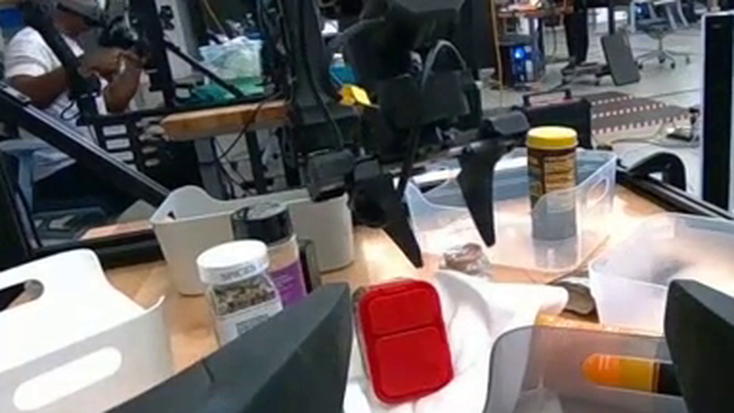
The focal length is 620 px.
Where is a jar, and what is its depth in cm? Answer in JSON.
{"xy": [232, 264], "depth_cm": 39.6}
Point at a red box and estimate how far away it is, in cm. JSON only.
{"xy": [402, 329], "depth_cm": 35.9}
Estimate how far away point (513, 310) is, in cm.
37.9
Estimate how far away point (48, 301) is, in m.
0.519
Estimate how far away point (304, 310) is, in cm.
9.0
